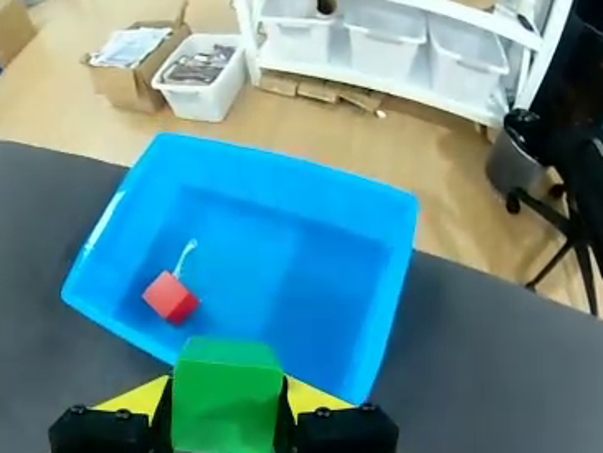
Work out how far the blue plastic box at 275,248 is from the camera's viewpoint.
300 mm.
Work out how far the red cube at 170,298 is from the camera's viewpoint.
249 mm.
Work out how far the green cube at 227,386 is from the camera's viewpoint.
96 mm.
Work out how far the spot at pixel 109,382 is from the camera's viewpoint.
243 mm.
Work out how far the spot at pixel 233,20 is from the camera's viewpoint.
1735 mm.
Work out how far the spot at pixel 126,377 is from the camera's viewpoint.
246 mm.
